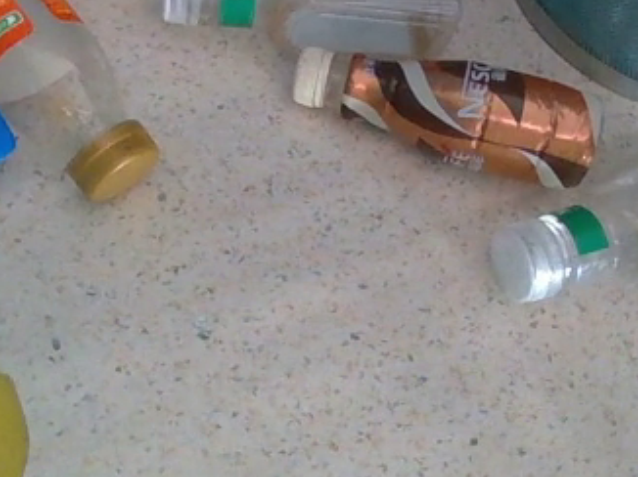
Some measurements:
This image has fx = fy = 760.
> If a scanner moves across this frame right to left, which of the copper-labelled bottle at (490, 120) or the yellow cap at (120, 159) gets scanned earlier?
the copper-labelled bottle
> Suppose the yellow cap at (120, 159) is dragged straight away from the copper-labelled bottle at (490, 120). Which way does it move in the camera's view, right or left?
left
